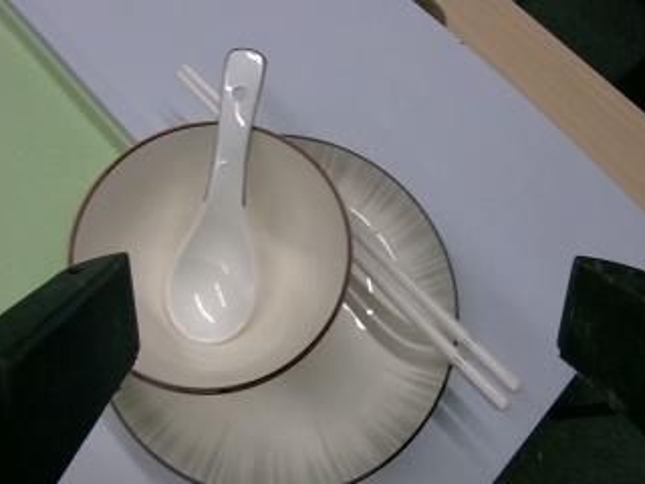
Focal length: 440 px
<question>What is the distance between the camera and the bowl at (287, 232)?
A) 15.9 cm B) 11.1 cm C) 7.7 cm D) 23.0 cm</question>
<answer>D) 23.0 cm</answer>
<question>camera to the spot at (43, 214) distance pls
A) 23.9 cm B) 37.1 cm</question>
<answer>A) 23.9 cm</answer>
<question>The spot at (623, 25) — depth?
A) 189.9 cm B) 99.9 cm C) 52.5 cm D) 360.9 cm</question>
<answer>B) 99.9 cm</answer>
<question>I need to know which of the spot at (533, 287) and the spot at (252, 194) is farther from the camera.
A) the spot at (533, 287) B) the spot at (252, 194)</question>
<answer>A) the spot at (533, 287)</answer>
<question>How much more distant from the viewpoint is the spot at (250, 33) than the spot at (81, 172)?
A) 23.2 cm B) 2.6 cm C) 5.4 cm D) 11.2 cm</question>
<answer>C) 5.4 cm</answer>
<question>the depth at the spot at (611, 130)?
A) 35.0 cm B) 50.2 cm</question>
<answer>A) 35.0 cm</answer>
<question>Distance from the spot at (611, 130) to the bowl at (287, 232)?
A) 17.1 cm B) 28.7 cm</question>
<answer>B) 28.7 cm</answer>
